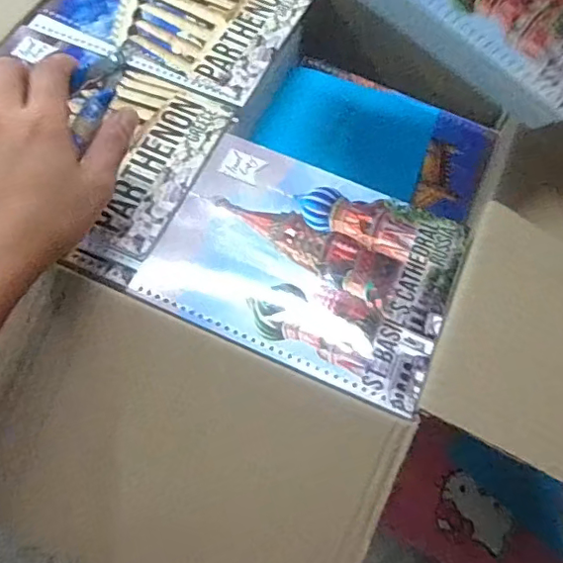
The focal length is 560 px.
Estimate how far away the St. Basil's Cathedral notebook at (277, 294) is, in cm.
38.7
